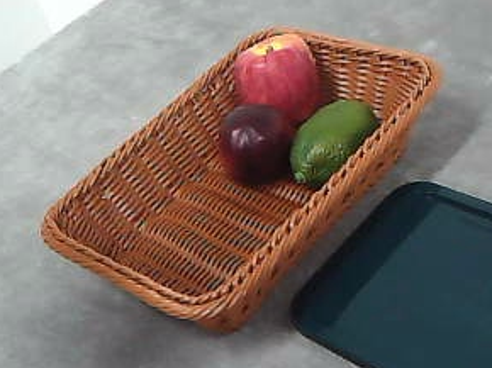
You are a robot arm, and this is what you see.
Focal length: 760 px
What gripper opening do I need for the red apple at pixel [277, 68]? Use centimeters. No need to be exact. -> 6 centimetres
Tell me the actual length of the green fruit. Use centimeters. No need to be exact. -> 7 centimetres
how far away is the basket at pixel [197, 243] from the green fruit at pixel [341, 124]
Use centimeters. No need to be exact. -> 14 centimetres
